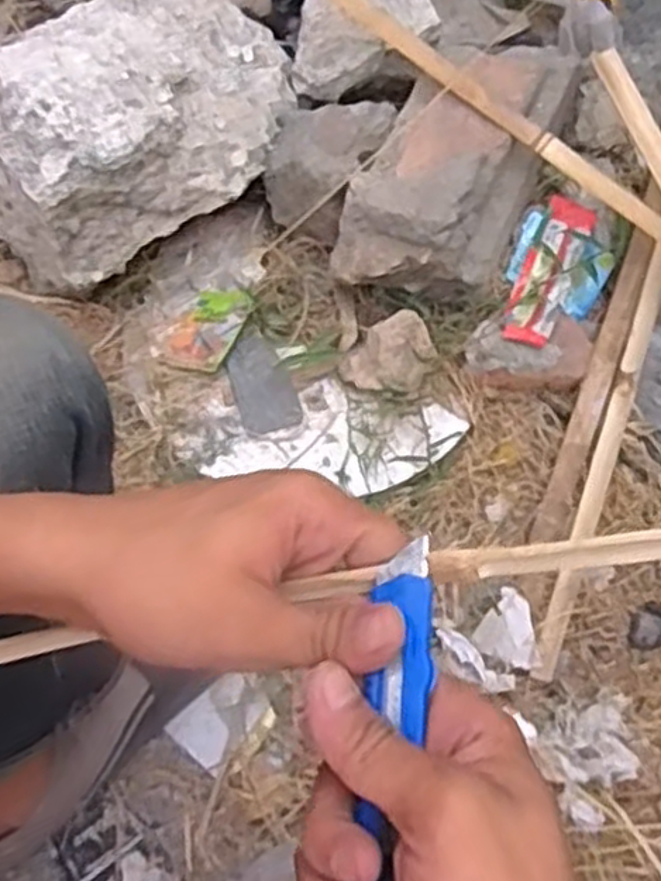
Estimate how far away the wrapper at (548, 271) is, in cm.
102.0
